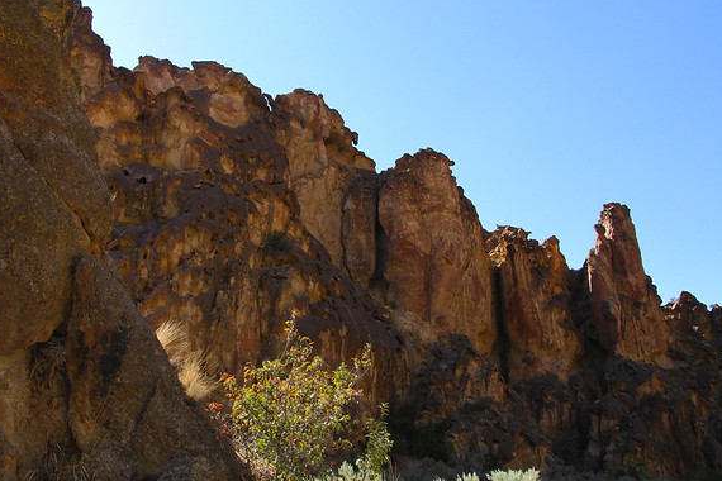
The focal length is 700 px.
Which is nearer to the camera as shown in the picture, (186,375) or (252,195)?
(186,375)

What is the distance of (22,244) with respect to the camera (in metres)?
6.14

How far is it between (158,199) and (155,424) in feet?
63.3

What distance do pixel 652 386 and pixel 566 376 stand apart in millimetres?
4648

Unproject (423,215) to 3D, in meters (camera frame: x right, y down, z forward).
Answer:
(3.54, -1.43, 40.23)

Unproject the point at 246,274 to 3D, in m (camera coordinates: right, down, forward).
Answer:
(-4.15, 1.21, 25.03)

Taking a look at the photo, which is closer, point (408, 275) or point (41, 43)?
point (41, 43)

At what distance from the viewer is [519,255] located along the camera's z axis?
1780 inches

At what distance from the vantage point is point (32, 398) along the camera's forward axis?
619 centimetres

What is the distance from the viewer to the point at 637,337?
43933 mm

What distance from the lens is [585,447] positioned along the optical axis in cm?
3711

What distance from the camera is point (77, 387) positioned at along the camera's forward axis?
647cm

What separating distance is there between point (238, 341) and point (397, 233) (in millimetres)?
17168

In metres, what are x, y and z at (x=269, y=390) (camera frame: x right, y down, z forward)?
(-1.16, 1.88, 8.78)

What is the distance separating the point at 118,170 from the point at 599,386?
29.7 m

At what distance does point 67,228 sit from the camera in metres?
6.80

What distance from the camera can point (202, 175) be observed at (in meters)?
26.4

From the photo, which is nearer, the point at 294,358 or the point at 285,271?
the point at 294,358

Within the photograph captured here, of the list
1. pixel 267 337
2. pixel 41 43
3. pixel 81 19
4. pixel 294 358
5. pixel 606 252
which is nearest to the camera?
pixel 41 43

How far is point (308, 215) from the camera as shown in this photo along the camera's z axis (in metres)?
39.4

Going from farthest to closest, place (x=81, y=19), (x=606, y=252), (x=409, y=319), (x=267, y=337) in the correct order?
(x=606, y=252), (x=409, y=319), (x=81, y=19), (x=267, y=337)

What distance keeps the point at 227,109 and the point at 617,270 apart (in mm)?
28359

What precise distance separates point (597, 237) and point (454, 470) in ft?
87.1
